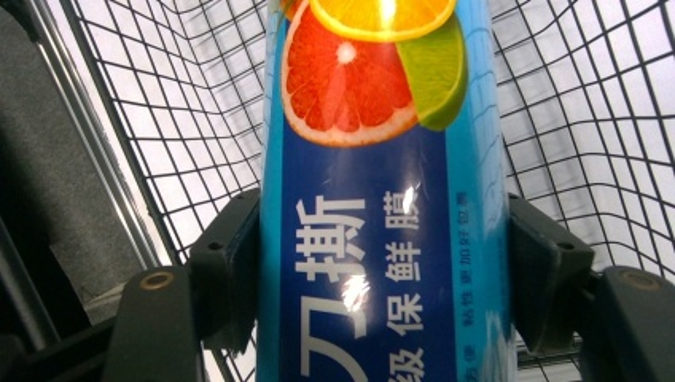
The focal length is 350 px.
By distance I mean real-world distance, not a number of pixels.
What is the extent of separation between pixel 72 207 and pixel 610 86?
1.333 m

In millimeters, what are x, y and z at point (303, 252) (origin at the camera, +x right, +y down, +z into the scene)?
(-6, 11, 61)

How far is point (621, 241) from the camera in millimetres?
144

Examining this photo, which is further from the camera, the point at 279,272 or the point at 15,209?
the point at 15,209

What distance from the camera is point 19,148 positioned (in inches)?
42.63

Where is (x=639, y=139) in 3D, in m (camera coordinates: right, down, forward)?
(0.119, -0.021, 0.136)

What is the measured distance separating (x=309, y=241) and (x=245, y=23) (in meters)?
0.140

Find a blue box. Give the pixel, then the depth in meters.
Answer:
(382,239), 0.058 meters

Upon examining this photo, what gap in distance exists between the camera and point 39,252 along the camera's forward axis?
1097mm

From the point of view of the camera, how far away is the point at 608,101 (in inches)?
5.35

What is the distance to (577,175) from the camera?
0.471ft

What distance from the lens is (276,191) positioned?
0.213 feet

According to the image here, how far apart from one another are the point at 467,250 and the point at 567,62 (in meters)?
0.122

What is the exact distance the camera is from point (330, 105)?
61 mm

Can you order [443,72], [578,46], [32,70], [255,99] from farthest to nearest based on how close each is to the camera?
[32,70], [255,99], [578,46], [443,72]

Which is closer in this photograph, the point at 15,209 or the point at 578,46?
the point at 578,46

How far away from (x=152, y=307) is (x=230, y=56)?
0.139 m

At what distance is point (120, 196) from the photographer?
101.1 centimetres
